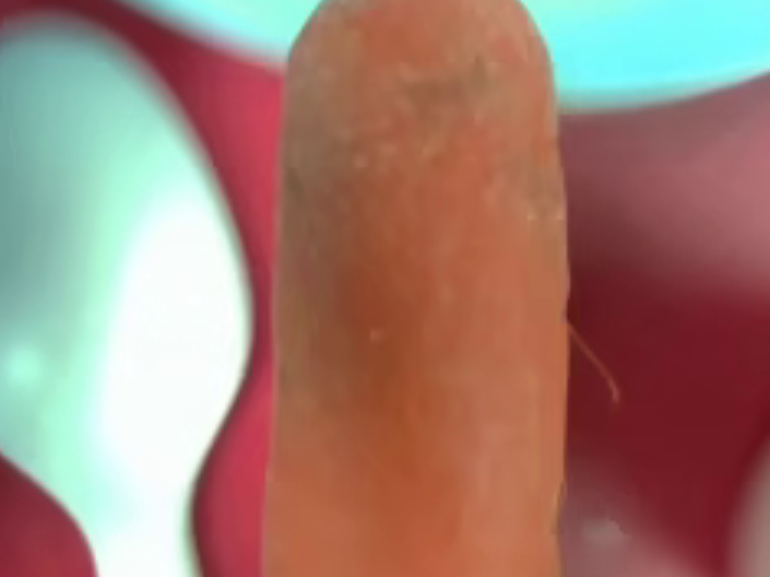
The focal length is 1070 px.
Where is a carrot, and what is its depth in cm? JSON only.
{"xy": [411, 555], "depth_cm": 7.2}
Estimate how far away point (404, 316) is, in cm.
7.0
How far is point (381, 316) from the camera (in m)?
0.07
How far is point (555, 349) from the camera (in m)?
0.08
